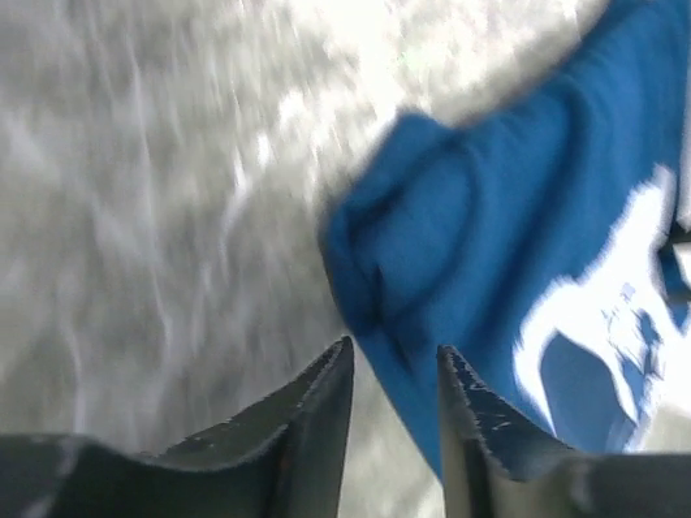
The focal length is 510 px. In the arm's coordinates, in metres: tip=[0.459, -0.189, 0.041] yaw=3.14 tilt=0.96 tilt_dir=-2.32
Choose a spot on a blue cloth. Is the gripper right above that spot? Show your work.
Blue cloth: pixel (501, 238)
Going straight down, the gripper lands at: (345, 336)
Gap right in the picture ≈ 0.058 m
Gap up in the picture ≈ 0.029 m
Picture right, in the arm's axes = (cos(yaw), sin(yaw)) = (cos(3.14), sin(3.14)) = (-1.000, 0.002)
Picture up, in the arm's axes = (-sin(yaw), cos(yaw)) = (-0.002, -1.000)
Move = gap right × picture right + gap up × picture up = 0.058 × (-1.000, 0.002) + 0.029 × (-0.002, -1.000) = (-0.058, -0.029) m
New position = tip + move = (0.459, -0.189) + (-0.058, -0.029) = (0.401, -0.218) m
Length of the move = √((-0.058)² + (-0.029)²) = 0.065 m
Lined up (within 0.02 m)? 0.065 ≥ 0.02, so no
